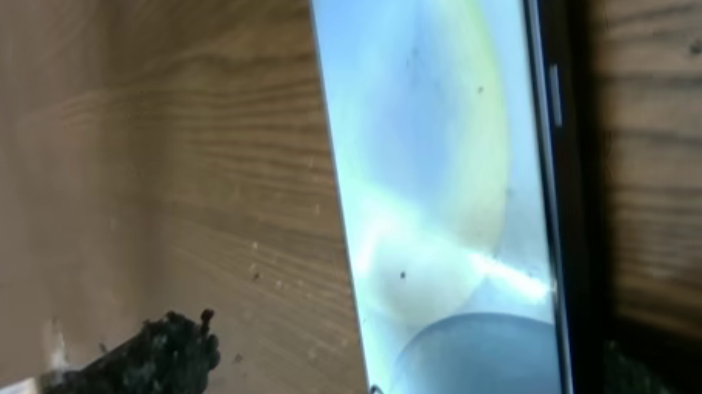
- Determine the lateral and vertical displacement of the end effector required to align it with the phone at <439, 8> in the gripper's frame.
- It's 7 mm to the right and 58 mm up in the gripper's frame.
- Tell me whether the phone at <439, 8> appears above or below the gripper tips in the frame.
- In the frame, the phone at <439, 8> is above the gripper tips.
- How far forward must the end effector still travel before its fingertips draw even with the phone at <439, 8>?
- 23 mm or so.
